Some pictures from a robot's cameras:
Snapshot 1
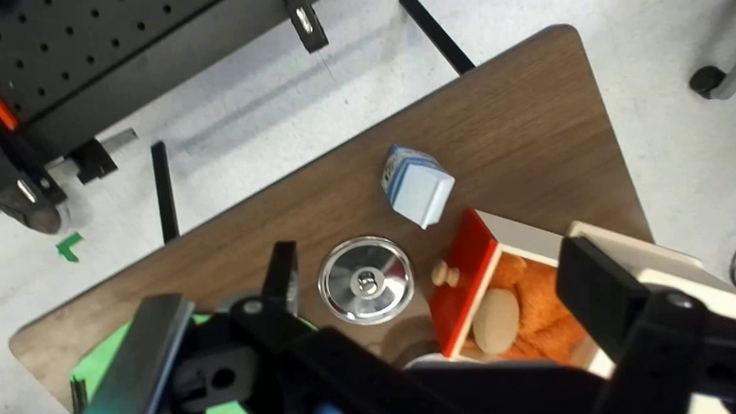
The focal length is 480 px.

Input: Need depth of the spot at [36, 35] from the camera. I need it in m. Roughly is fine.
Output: 0.38
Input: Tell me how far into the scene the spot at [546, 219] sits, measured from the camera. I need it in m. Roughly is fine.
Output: 0.48
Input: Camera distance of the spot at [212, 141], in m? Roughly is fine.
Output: 1.17
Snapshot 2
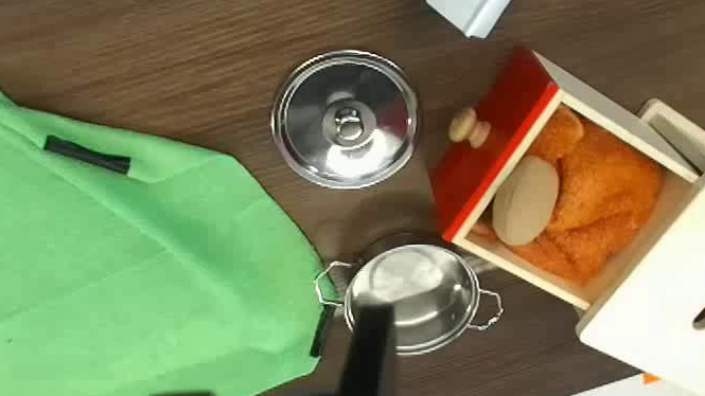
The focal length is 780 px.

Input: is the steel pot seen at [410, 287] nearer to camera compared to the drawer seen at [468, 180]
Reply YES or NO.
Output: NO
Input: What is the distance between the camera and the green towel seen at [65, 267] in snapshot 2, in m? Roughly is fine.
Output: 0.55
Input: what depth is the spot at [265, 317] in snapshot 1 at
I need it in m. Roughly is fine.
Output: 0.11
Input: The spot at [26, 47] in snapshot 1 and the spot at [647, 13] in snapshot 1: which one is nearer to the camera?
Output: spot at [26, 47] in snapshot 1
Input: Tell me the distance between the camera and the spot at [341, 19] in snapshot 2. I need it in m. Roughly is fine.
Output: 0.49
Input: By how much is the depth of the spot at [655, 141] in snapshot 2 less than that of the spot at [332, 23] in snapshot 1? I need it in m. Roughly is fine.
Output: 0.66
